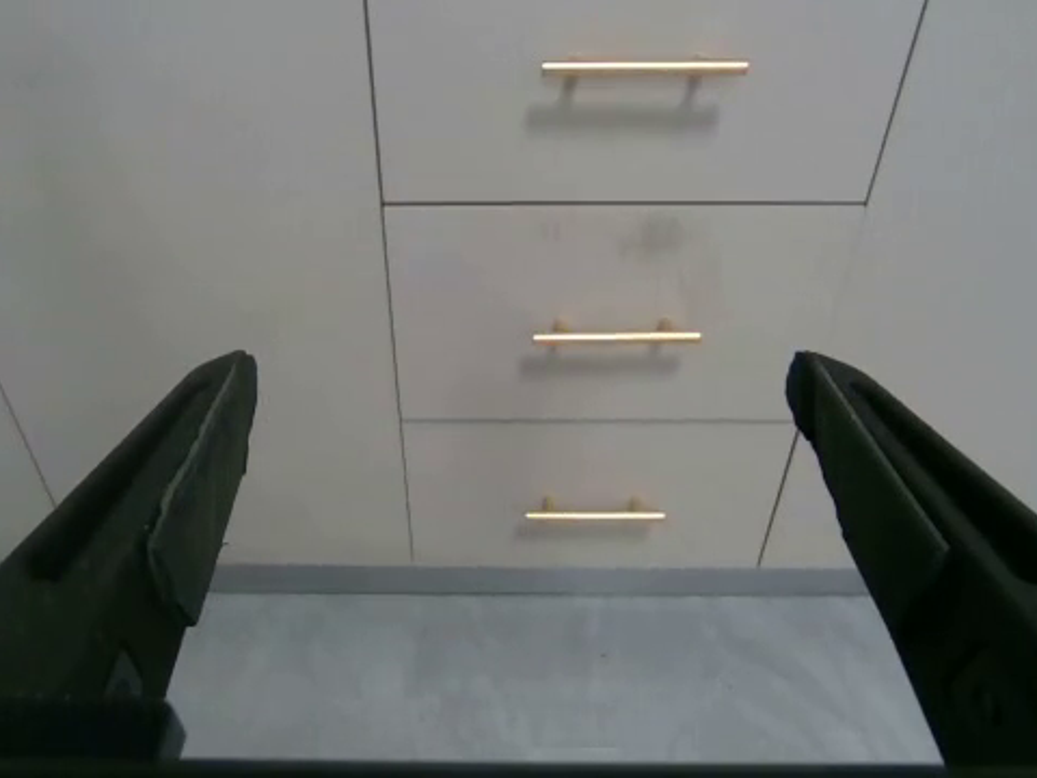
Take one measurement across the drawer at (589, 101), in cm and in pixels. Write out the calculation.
Actual size: about 37.3 cm
Opposite edges: (376, 101), (893, 101)
Size in pixels = 893 - 376 = 517 px
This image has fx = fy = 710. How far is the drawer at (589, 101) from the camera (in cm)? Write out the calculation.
Distance = focal length * actual size / size in pixels = 710 * 37.3 / 517 = 51.2 cm
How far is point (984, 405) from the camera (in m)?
0.649
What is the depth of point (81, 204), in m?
0.562
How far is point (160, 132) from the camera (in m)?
0.528
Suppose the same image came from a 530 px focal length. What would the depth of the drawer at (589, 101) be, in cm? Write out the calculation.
Distance = focal length * actual size / size in pixels = 530 * 37.3 / 517 = 38.2 cm
